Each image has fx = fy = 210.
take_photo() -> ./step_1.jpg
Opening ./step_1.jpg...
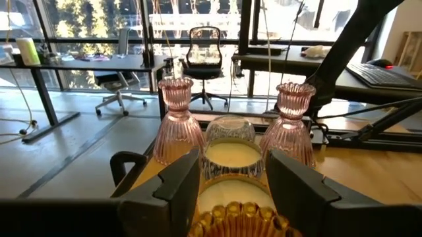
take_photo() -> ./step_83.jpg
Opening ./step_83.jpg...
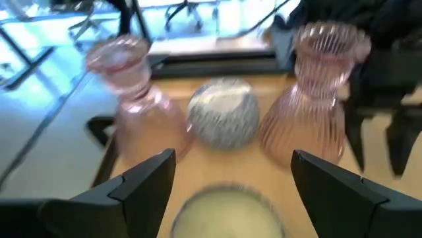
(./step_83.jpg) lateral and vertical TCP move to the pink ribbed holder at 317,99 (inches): right by 2, up by 1
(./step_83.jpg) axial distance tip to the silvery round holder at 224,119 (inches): 2
